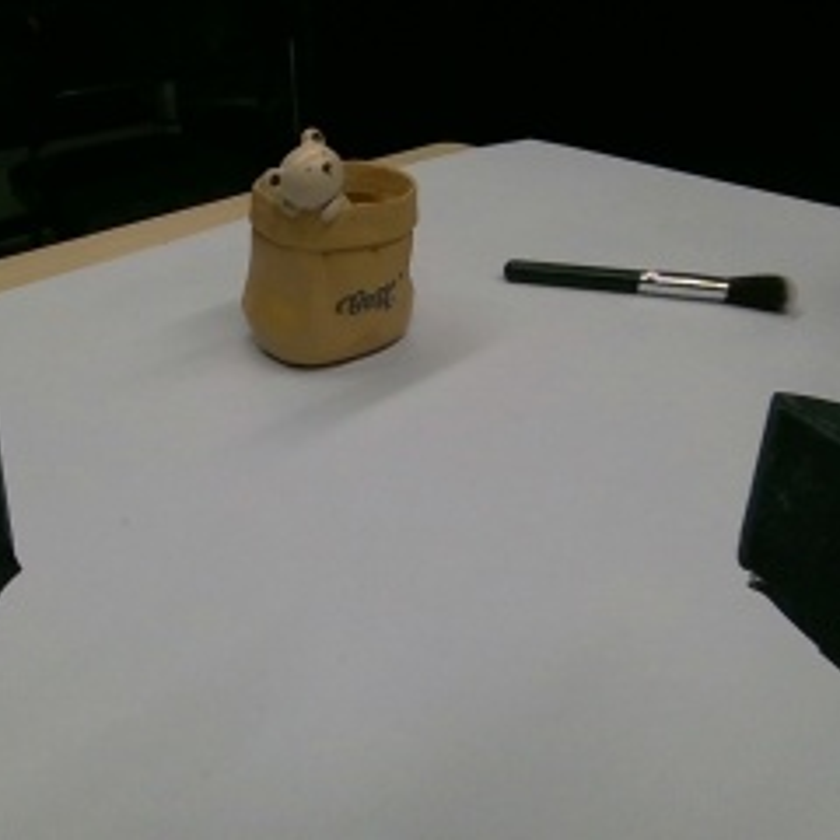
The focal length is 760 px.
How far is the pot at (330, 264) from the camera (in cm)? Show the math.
Actual size ~ 9.8 cm
Edges: (324, 367), (333, 153)
Size in the image = sqrt((333 - 324)**2 + (367 - 153)**2) = 214 px
Depth = focal length * actual size / size in the image = 760 * 9.8 / 214 = 34.8 cm
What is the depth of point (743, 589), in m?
0.247
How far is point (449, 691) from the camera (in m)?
0.218
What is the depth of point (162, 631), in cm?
23.6
